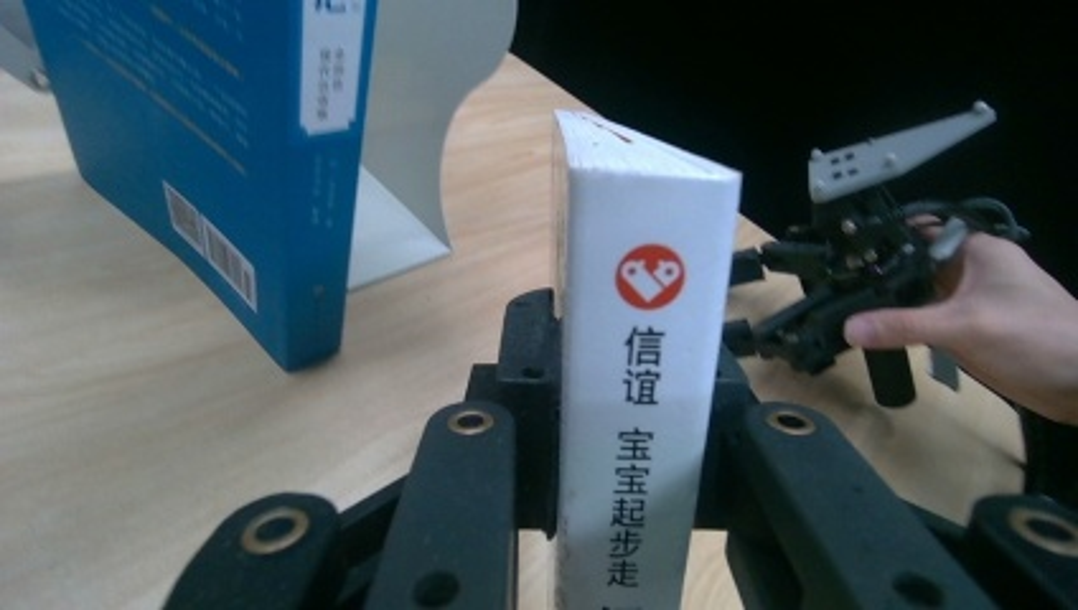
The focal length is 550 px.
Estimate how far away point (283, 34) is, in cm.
14.9
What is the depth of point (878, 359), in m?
0.334
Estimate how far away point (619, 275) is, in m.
0.065
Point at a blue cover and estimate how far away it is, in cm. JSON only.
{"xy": [212, 87], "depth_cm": 18.2}
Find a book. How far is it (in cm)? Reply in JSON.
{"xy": [649, 196], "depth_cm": 6.2}
